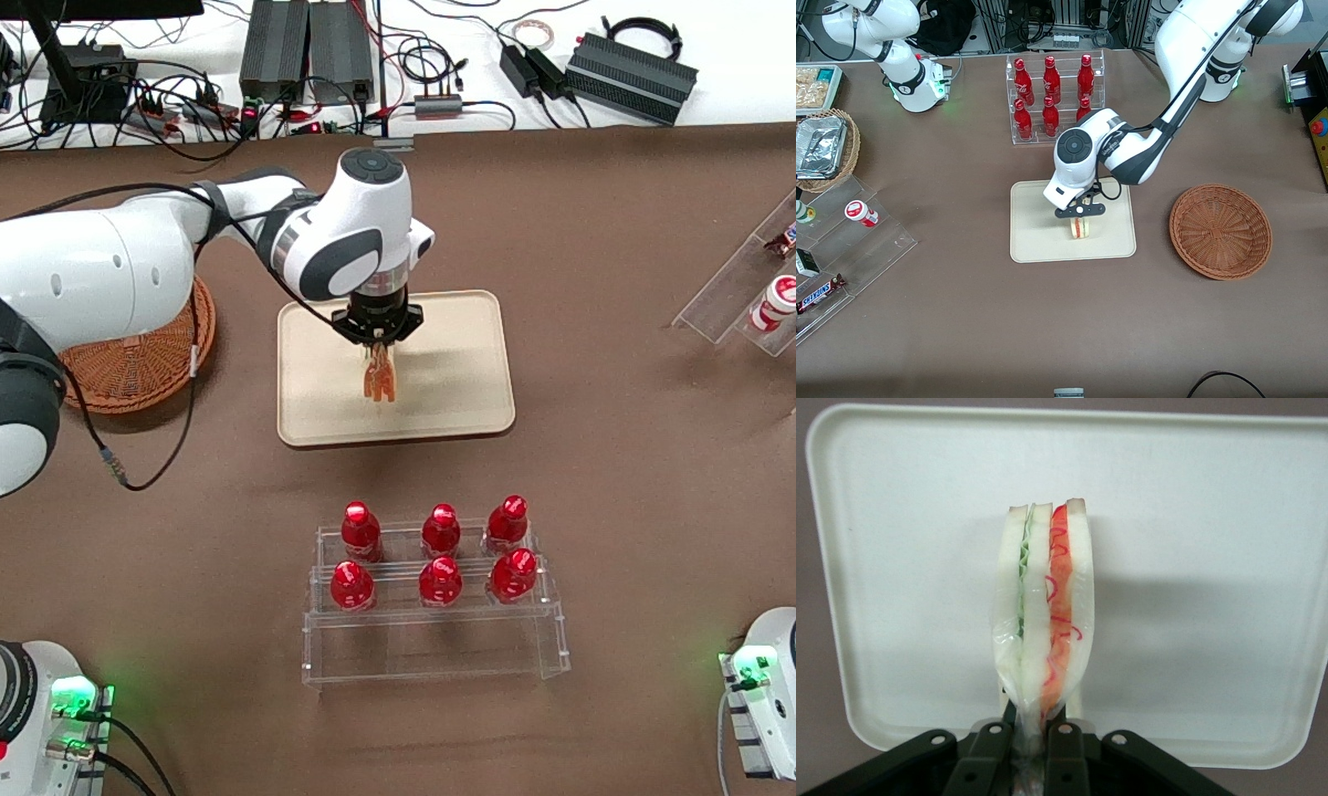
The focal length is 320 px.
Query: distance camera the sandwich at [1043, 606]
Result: Approximately 5.5 in.
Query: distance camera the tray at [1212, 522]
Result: Approximately 9.0 in.
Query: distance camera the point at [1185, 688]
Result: Approximately 10.3 in.
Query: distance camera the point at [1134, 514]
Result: Approximately 9.0 in.
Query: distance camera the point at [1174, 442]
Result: Approximately 8.5 in.
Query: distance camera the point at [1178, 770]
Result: Approximately 3.7 in.
